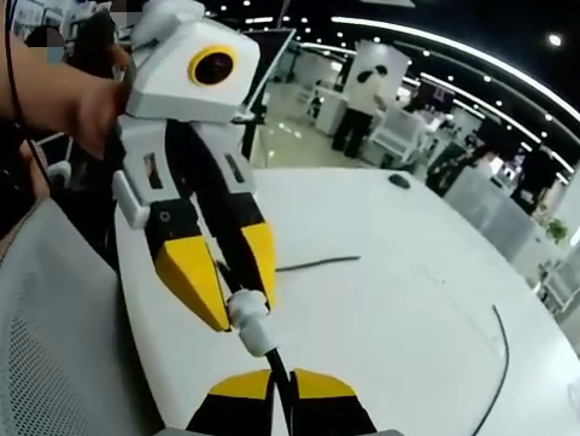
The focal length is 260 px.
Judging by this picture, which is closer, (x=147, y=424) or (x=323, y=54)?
(x=147, y=424)

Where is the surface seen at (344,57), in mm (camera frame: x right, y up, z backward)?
(1312, 3799, -5068)

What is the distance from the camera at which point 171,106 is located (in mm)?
128

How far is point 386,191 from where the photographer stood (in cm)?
84.2

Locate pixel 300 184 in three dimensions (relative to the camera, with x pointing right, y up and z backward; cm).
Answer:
(2.9, 9.1, -68.1)

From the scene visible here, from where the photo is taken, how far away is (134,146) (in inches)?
4.59

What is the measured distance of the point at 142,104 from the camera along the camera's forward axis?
0.374 ft

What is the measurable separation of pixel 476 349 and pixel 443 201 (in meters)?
0.797

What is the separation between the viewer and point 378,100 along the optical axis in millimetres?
3076

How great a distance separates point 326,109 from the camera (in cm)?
394.2

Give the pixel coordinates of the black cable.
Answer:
[281, 391]

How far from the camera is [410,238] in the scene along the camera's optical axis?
0.627m

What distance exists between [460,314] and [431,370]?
194 millimetres

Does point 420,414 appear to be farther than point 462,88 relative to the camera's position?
No

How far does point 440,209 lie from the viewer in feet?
2.996

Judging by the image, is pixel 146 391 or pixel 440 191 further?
pixel 440 191

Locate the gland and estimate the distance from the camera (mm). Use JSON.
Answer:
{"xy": [247, 315], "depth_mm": 110}

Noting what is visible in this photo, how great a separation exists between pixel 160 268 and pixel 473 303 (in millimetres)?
660

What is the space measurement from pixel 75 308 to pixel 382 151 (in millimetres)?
3454
